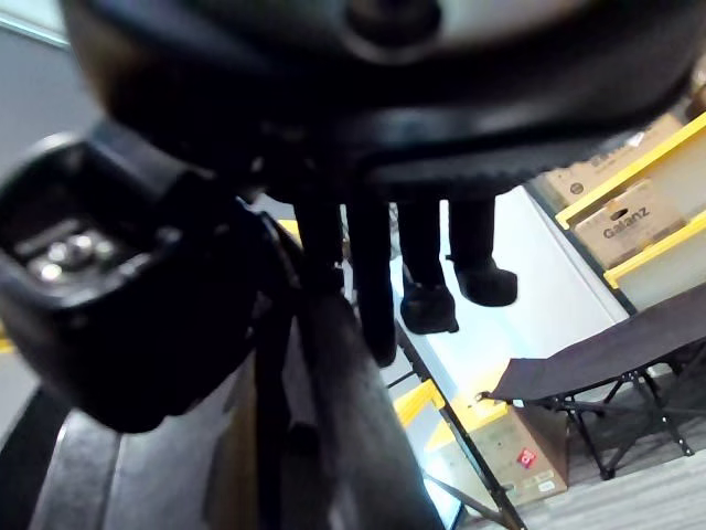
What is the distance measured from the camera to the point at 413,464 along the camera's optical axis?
0.197 feet

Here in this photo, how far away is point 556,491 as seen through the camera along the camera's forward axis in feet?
4.761

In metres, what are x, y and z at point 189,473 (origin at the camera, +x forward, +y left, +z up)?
(0.061, 0.031, -0.036)

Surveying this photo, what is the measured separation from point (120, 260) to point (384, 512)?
2.18 inches

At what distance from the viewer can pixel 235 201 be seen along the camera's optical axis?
6.1 centimetres

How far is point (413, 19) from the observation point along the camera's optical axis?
4.3 centimetres

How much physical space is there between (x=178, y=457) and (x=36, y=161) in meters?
0.053

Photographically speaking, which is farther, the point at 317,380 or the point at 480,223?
the point at 480,223

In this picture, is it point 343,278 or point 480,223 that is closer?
point 343,278

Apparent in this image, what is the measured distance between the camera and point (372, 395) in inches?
2.52

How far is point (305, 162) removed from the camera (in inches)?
2.23

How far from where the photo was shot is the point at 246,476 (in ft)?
0.200

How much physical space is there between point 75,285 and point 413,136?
0.171 ft

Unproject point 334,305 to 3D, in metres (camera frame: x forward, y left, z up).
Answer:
(0.075, 0.006, -0.007)

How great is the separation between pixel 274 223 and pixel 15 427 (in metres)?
0.057

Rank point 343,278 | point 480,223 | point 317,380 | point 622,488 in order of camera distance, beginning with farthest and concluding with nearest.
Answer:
1. point 622,488
2. point 480,223
3. point 343,278
4. point 317,380

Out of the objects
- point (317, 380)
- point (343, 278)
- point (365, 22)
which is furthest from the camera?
point (343, 278)

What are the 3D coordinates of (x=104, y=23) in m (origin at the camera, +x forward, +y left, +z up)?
(0.043, 0.034, 0.033)

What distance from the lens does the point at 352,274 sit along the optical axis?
0.097 meters

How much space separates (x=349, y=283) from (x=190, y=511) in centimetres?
6.0

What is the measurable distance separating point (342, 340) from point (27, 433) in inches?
2.26

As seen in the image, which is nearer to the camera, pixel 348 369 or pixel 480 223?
pixel 348 369

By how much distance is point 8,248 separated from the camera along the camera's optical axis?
44mm
